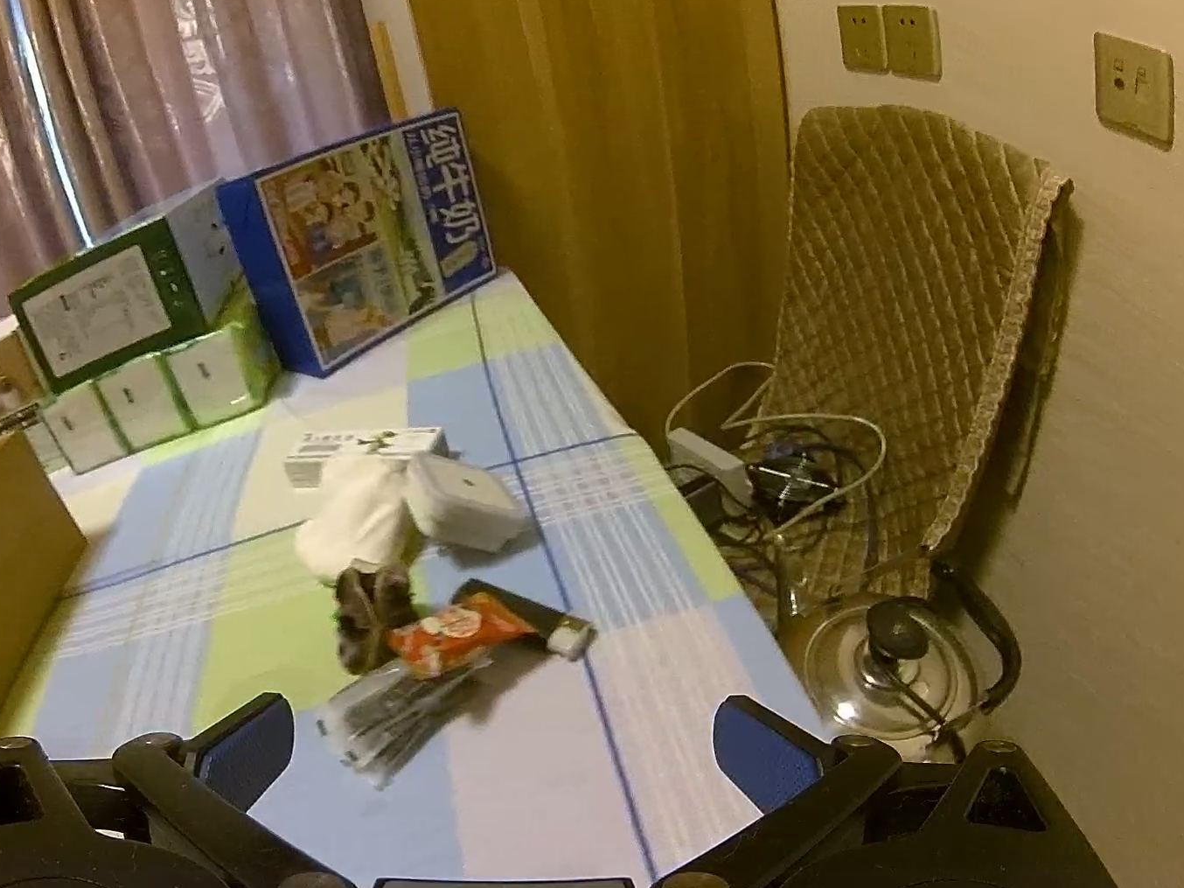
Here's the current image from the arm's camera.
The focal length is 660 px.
The horizontal direction the red snack packet must move in the image to reach the cardboard box located at (152, 283) is left.
Along the image's vertical axis, the red snack packet is displaced from the cardboard box located at (152, 283) in this direction: down.
Measured against the white case located at (458, 504), the cardboard box located at (152, 283) falls to the left in the image.
With the red snack packet as reference, camera depth of the cardboard box located at (152, 283): farther.
Looking at the image, the red snack packet is positioned relative to the white case located at (458, 504) in this vertical direction: down.
